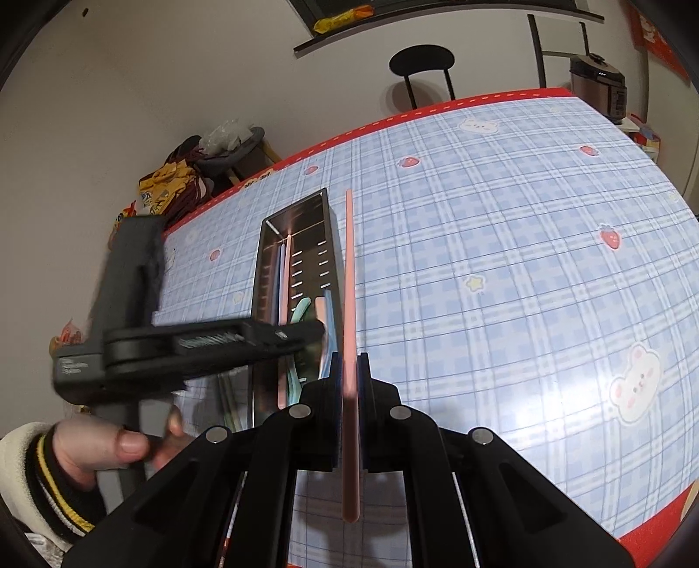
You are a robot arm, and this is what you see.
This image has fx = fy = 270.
The spot at <392, 520> appears at a camera distance of 142mm.
In camera coordinates, the spot at <413, 105> has a depth of 825mm.
In the real scene, the spot at <413, 105> and the spot at <154, 186> are separated by 1081mm, point to point.
